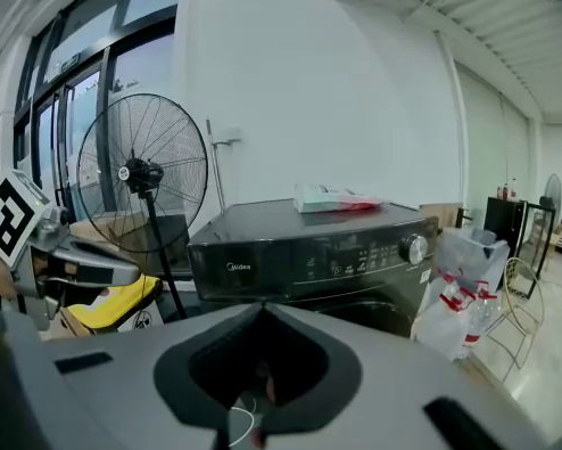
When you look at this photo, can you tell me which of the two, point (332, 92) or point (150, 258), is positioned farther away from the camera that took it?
point (150, 258)
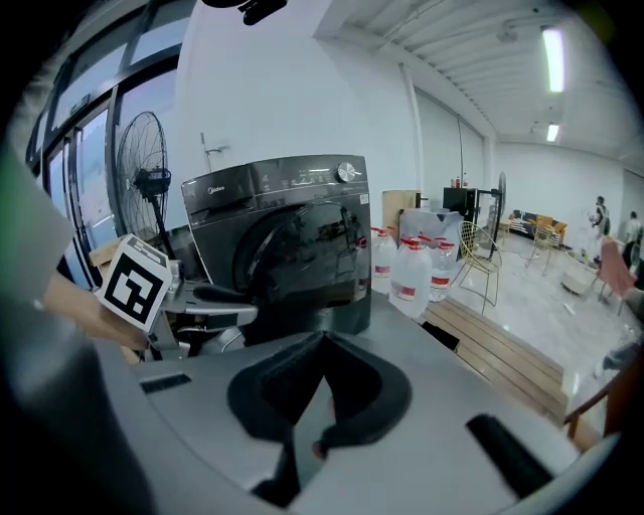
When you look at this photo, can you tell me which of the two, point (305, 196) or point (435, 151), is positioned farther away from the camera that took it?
point (435, 151)
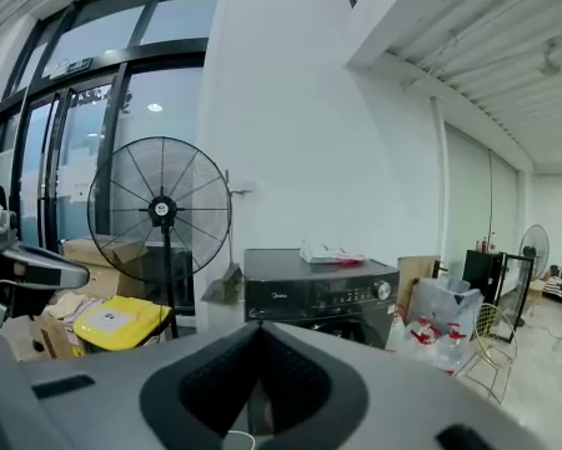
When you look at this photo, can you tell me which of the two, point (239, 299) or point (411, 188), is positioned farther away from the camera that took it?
point (411, 188)
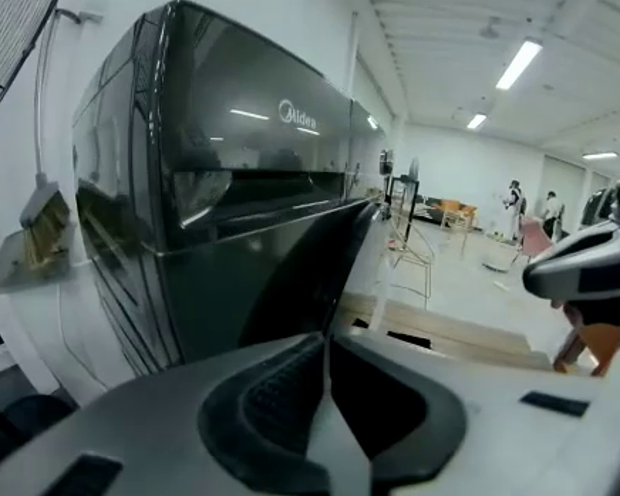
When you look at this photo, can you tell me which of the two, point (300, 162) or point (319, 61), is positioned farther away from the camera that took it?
point (319, 61)
